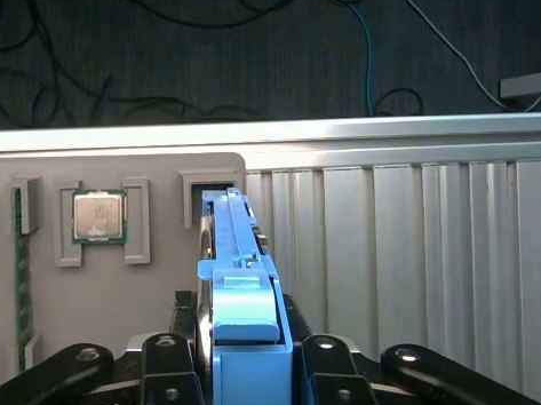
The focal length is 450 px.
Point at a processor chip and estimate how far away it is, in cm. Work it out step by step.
Location: (97, 208)
Edge pixels: (73, 216), (124, 216)
Apparent size = 124 − 73 = 51 px
Real size ≈ 3.4 cm
Depth = focal length × real size / apparent size = 450 × 3.4 / 51 = 30.0 cm
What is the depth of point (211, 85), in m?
1.168
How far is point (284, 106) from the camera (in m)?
1.183
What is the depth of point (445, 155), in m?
0.352
